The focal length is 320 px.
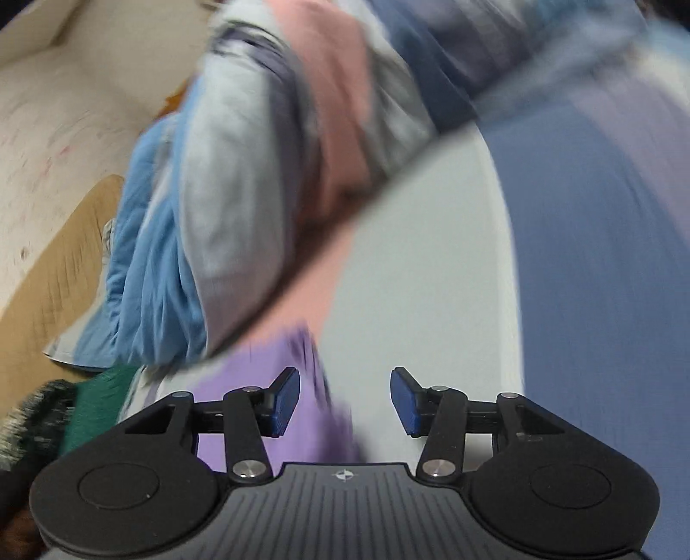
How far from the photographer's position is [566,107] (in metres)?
0.258

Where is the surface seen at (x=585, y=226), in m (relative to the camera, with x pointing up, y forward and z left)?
(0.053, 0.174, -0.164)

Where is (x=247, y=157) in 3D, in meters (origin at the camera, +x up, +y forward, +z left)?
(0.149, 0.292, 0.106)

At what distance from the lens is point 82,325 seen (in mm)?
766

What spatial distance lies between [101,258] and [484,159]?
1.385 metres

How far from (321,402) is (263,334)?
0.136m

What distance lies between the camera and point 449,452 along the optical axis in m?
0.063

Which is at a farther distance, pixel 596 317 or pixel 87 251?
pixel 87 251

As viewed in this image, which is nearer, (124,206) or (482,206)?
(482,206)

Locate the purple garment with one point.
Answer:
(255, 366)

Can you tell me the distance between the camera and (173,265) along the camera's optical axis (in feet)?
1.112

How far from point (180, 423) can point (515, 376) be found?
15.7 centimetres

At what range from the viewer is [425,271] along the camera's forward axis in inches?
9.67

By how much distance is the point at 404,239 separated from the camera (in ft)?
0.945

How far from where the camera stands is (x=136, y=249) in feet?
1.254

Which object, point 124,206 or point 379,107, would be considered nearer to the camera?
point 379,107

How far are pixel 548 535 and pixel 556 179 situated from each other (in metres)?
0.269

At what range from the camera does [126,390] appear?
0.549m
